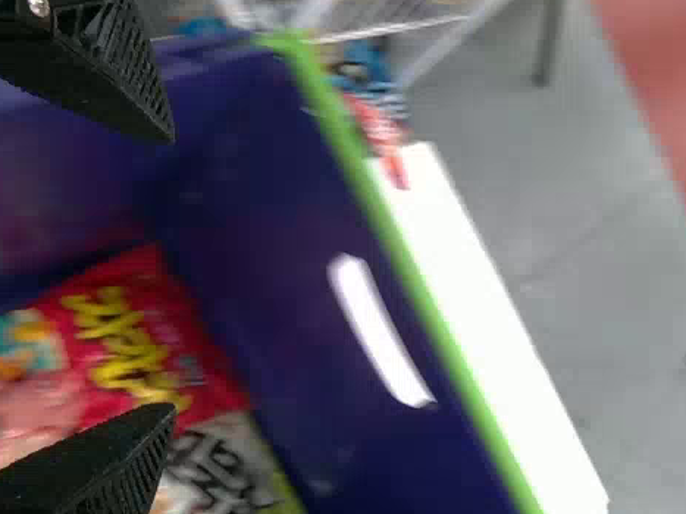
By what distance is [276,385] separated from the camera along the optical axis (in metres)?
0.498

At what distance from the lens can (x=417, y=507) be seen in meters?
0.414

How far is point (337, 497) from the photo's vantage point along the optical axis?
49.5 cm

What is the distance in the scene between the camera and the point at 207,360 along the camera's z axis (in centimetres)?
52.2

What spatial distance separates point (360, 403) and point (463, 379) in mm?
111

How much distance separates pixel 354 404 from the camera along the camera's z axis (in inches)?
16.66

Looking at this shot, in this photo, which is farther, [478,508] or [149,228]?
[149,228]

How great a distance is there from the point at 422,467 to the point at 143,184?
11.07 inches

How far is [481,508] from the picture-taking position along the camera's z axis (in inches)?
14.21

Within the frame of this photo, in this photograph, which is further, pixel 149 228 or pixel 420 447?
pixel 149 228

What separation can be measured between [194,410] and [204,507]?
81 mm

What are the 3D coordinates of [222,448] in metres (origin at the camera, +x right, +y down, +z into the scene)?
(-0.105, 0.169, 0.516)

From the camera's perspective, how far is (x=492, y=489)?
0.345m

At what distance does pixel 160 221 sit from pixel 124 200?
0.291 feet

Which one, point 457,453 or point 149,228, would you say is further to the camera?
point 149,228

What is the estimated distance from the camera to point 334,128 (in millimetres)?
331

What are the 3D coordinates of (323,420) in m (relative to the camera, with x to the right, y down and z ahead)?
(-0.015, 0.131, 0.463)
